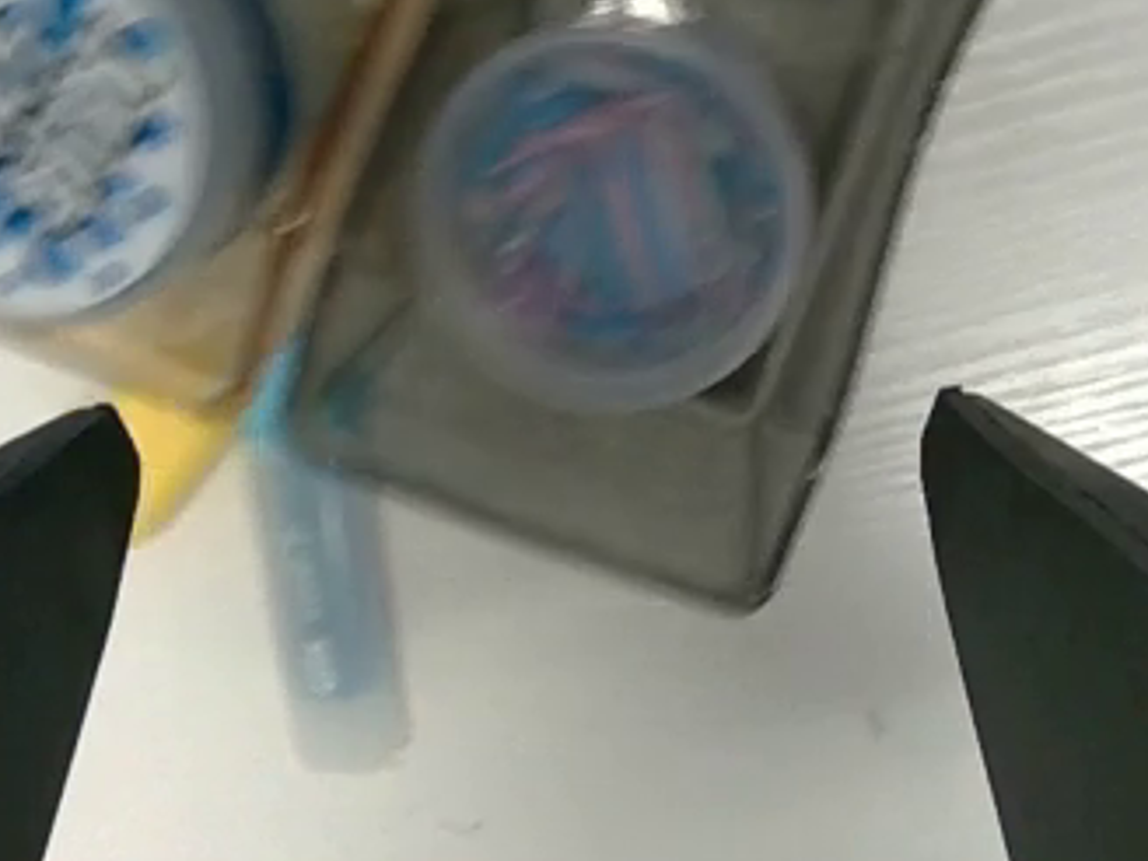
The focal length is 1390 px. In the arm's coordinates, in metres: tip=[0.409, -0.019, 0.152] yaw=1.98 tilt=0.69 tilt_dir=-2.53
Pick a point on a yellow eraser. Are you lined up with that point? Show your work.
Yellow eraser: at (190, 449)
Where the gripper would land if it went straight down: (604, 305)
Offset right in the image ≈ -0.091 m
Offset up in the image ≈ -0.043 m
Image right, in the arm's axes = (cos(yaw), sin(yaw)) = (cos(1.98), sin(1.98)) = (-0.398, 0.917)
Image up, in the arm's axes = (-sin(yaw), cos(yaw)) = (-0.917, -0.398)
Move = offset right · image right + offset up · image up = -0.091 · (-0.398, 0.917) + (-0.043) · (-0.917, -0.398) = (0.076, -0.066) m
Goal = tip + move = (0.409, -0.019) + (0.076, -0.066) = (0.485, -0.085) m
Length of the move = √(0.076² + (-0.066)²) = 0.101 m
Lined up (within 0.02 m)? 0.101 ≥ 0.02, so no
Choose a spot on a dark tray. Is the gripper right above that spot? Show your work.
Dark tray: at (687, 495)
Where the gripper would land if it went straight down: (604, 305)
Offset right in the image ≈ 0.006 m
Offset up in the image ≈ -0.054 m
Image right, in the arm's axes = (cos(yaw), sin(yaw)) = (cos(1.98), sin(1.98)) = (-0.398, 0.917)
Image up, in the arm's axes = (-sin(yaw), cos(yaw)) = (-0.917, -0.398)
Move = offset right · image right + offset up · image up = 0.006 · (-0.398, 0.917) + (-0.054) · (-0.917, -0.398) = (0.047, 0.027) m
Goal = tip + move = (0.409, -0.019) + (0.047, 0.027) = (0.456, 0.008) m
Length of the move = √(0.047² + 0.027²) = 0.054 m
Lined up (within 0.02 m)? 0.054 ≥ 0.02, so no
